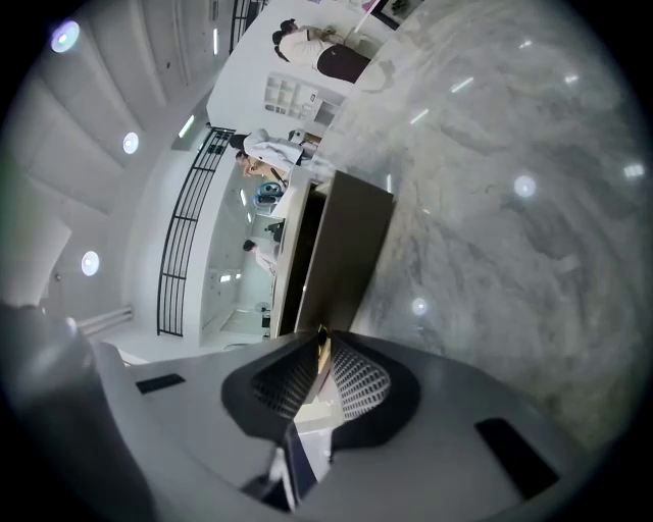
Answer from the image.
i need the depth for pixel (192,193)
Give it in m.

About 3.374 m.

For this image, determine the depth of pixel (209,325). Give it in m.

About 4.362 m.

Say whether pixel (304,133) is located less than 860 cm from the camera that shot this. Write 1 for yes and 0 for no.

1

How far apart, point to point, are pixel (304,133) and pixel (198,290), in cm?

About 499.9 cm.

